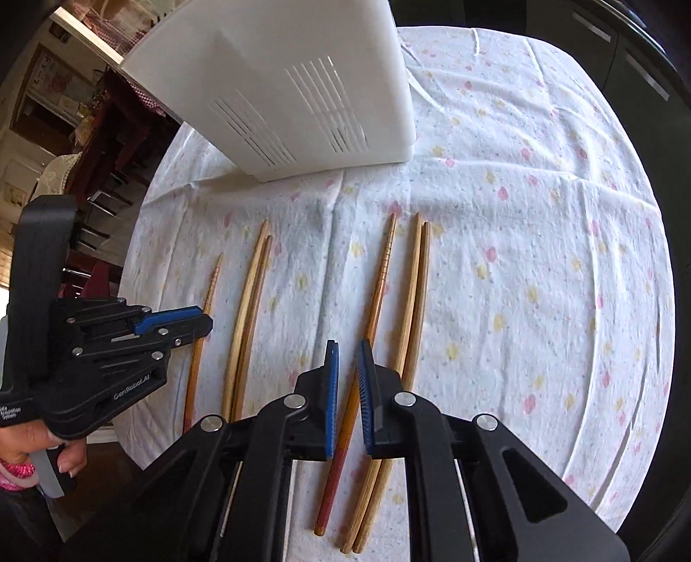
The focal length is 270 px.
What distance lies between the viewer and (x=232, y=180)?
225 mm

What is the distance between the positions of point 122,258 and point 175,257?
7.163 ft

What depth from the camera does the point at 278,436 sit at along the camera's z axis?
63mm

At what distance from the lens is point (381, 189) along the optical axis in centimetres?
17.1

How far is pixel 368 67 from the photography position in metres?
0.094

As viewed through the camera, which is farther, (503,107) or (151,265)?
(151,265)

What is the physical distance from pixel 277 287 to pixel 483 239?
13.9 centimetres

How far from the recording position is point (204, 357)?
0.625ft

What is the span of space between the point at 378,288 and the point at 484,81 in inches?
8.73

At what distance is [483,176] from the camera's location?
5.90 inches

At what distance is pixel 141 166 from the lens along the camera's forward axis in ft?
6.162

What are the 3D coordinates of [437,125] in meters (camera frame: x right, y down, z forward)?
(0.073, -0.124, 0.170)

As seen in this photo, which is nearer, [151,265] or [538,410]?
[538,410]

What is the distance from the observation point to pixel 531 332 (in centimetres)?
12.2

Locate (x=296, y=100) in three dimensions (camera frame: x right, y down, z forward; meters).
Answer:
(-0.025, -0.101, 0.118)

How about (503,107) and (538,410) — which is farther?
(503,107)

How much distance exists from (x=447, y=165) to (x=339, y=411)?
0.176 metres
